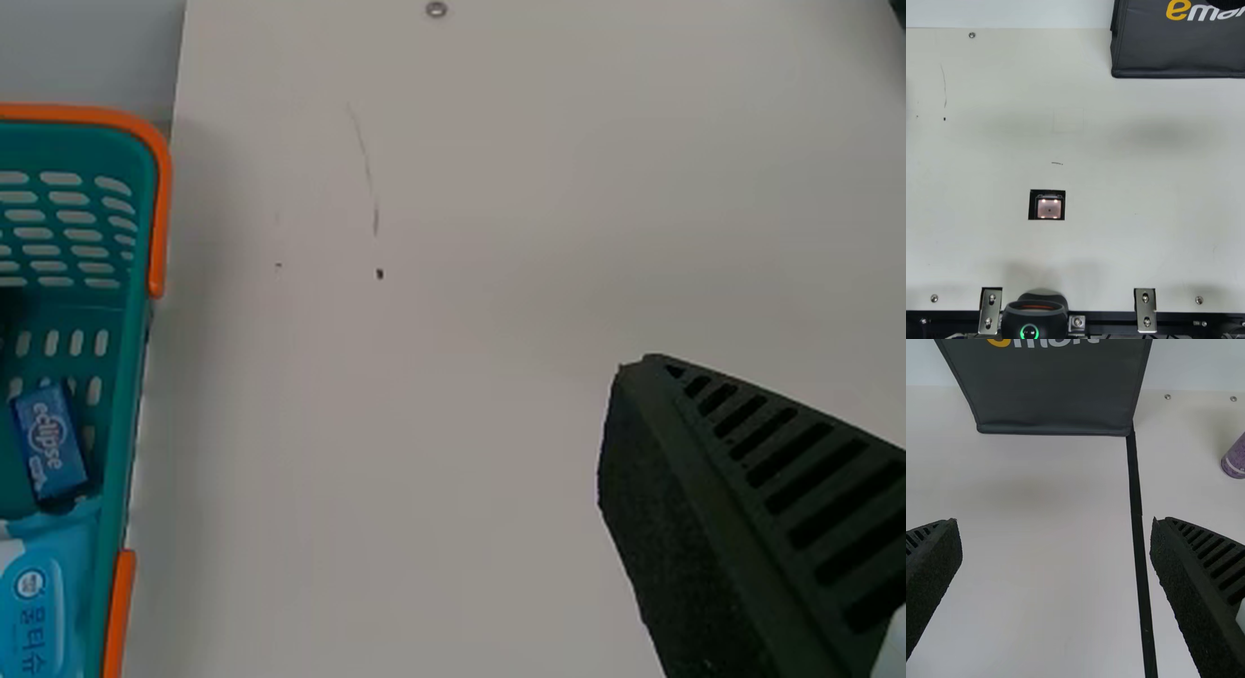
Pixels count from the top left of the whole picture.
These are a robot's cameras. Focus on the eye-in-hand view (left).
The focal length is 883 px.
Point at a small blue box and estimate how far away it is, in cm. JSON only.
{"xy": [48, 442], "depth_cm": 57.2}
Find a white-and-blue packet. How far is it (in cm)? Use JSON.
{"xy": [27, 633], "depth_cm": 48.9}
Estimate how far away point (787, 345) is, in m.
0.48
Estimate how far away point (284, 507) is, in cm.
44.2
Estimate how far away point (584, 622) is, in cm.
41.8
